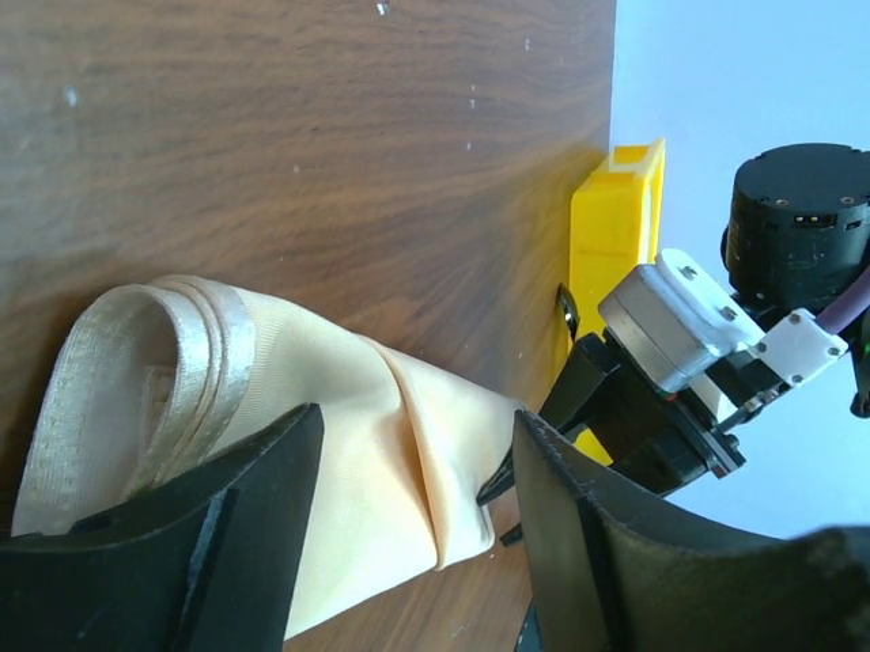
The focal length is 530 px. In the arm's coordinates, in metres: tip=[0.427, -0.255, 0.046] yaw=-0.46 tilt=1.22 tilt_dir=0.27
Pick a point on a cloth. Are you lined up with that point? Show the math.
Cloth: pixel (369, 450)
Where the gripper would land if lowered vertically: (346, 406)
Error right in the image ≈ 0.009 m
Error up in the image ≈ -0.017 m
Image right, in the arm's axes = (cos(yaw), sin(yaw)) = (cos(-0.46), sin(-0.46)) = (0.896, -0.444)
Image up, in the arm's axes = (-sin(yaw), cos(yaw)) = (0.444, 0.896)
Move = error right * image right + error up * image up = 0.009 * (0.896, -0.444) + (-0.017) * (0.444, 0.896) = (0.001, -0.019) m
Goal = tip + move = (0.427, -0.255) + (0.001, -0.019) = (0.428, -0.274) m
Length of the move = sqrt(0.001^2 + (-0.019)^2) = 0.019 m
Lined up (within 0.02 m)? 0.019 < 0.02, so yes
